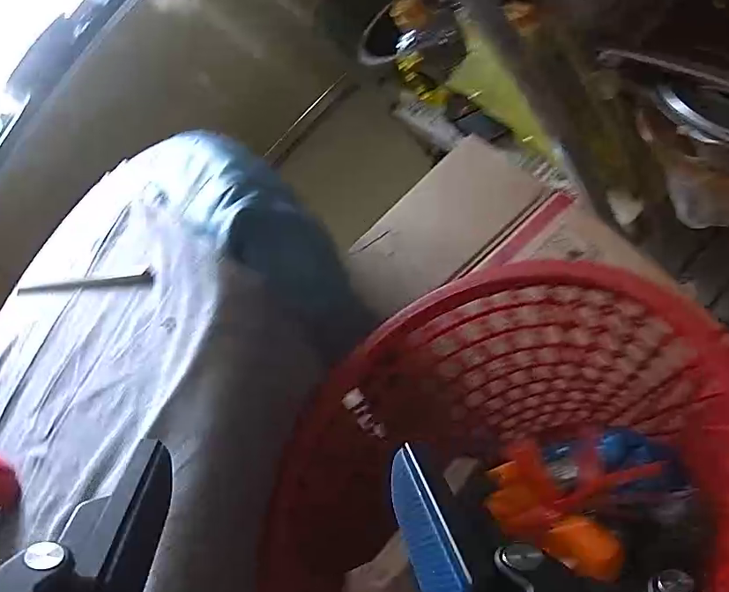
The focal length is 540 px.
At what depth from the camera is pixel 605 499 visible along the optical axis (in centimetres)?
22.9

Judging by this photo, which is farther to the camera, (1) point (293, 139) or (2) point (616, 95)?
(1) point (293, 139)

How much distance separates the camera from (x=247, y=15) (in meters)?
1.423

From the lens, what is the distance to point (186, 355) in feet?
0.931

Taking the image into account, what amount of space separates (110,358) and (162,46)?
4.348 feet

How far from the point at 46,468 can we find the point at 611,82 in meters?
0.585

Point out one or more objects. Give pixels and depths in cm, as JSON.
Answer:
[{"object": "basket", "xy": [531, 305], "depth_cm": 26.8}, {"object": "flat cardboard box", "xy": [453, 216], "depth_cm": 50.1}]

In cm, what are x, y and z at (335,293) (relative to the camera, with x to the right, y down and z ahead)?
(-1.8, -0.1, 34.5)

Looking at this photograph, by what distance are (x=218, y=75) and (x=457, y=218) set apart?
1.267m

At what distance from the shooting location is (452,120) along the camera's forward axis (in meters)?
0.840

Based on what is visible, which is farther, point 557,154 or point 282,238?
point 557,154

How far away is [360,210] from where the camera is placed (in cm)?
136.5

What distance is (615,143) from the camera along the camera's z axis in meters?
0.497

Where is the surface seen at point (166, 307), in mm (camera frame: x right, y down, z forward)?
(-133, 8, 348)

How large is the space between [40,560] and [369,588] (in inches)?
8.62

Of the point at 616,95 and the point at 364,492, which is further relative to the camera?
the point at 616,95

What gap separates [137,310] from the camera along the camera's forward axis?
39.0cm

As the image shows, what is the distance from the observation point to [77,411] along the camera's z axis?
0.378m
